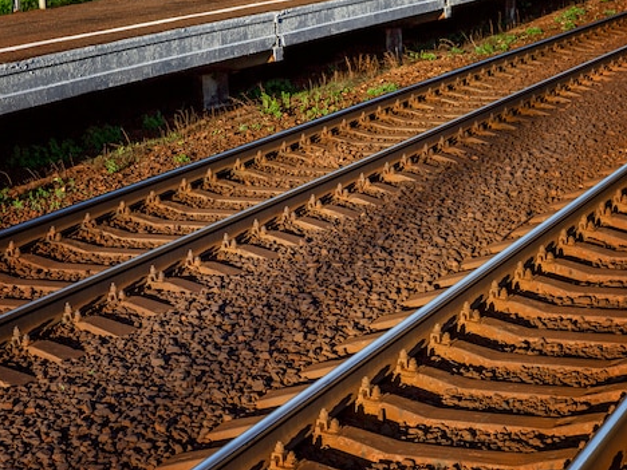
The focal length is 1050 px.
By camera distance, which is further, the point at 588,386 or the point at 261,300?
the point at 261,300

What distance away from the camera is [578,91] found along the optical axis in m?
13.6

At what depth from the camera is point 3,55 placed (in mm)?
13164

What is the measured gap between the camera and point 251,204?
9755mm

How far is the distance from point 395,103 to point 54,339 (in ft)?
22.1

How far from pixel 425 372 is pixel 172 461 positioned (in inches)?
64.5

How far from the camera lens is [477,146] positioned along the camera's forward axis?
448 inches

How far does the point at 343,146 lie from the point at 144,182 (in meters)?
2.47

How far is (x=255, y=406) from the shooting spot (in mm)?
6382

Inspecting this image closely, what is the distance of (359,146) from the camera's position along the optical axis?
11.5 meters

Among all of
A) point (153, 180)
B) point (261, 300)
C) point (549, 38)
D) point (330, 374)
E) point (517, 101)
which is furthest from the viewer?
point (549, 38)

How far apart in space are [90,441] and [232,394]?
3.03 feet

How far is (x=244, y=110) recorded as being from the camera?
13.8 metres

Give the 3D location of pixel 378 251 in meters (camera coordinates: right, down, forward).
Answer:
(0.54, 0.13, 8.70)

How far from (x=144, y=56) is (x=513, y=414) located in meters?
7.68

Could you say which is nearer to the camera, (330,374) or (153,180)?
(330,374)

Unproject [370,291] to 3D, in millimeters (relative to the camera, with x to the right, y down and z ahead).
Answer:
(431, 426, 7969)

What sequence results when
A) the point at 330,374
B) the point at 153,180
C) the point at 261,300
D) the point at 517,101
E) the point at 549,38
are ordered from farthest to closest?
the point at 549,38
the point at 517,101
the point at 153,180
the point at 261,300
the point at 330,374

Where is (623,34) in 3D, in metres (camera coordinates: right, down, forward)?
(5.07, -3.28, 17.05)

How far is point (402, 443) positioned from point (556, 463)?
85 centimetres

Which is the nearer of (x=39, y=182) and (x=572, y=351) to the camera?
(x=572, y=351)

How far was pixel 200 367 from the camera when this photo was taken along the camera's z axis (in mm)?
6885

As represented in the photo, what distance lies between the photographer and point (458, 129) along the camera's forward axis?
11631 mm
